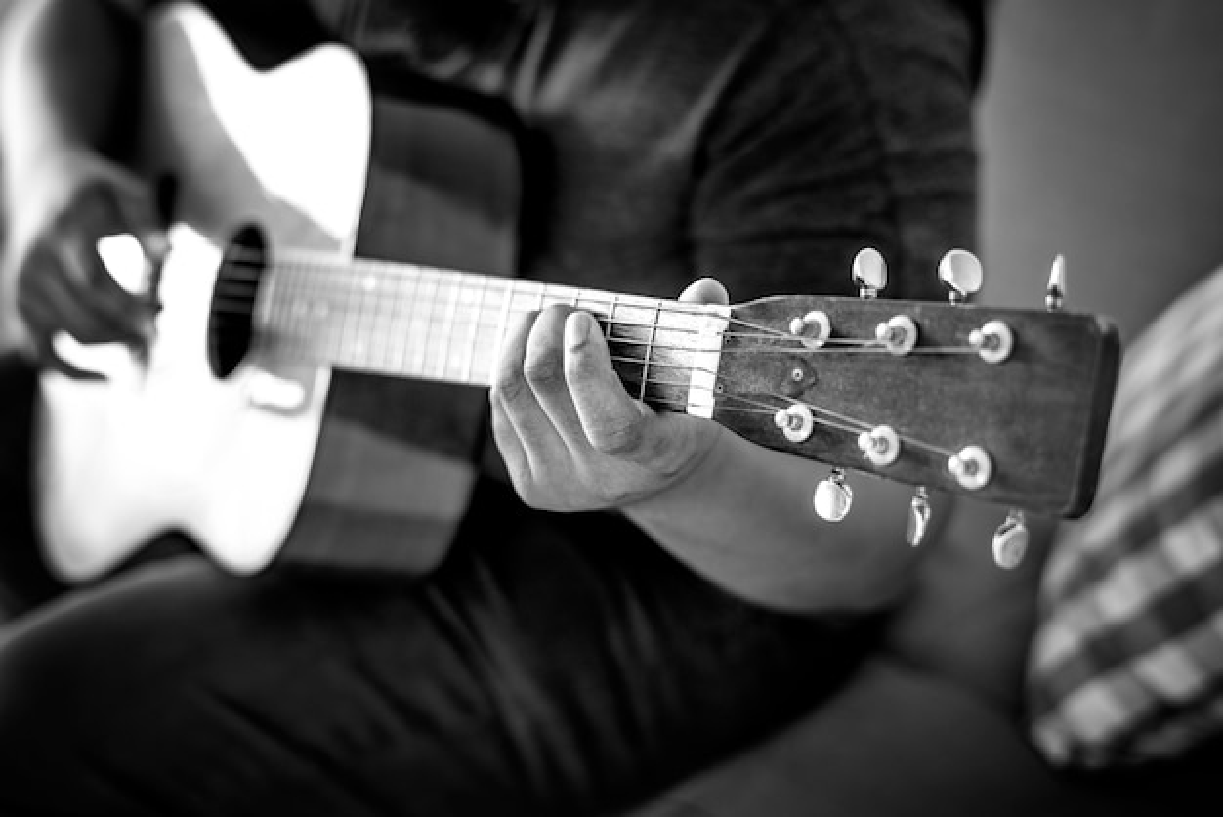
Give the 3D distance separating the guitar neck at (x=473, y=323) and the headstock at (x=928, y=391).
1: 0.149 m
2: 0.317 m
-> 2: 0.317 m
What's the depth to the headstock?
1: 0.251 m
2: 0.469 m
3: 0.877 m
4: 1.641 m
-> 3: 0.877 m
